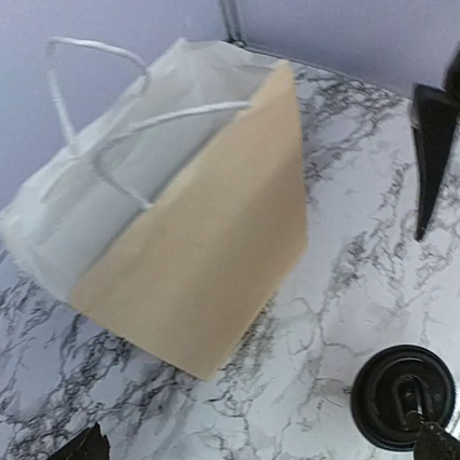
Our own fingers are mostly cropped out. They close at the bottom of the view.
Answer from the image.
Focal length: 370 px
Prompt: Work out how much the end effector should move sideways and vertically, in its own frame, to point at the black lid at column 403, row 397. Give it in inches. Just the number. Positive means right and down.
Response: 4.3, 4.4

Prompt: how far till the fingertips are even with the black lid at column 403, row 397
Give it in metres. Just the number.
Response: 0.123

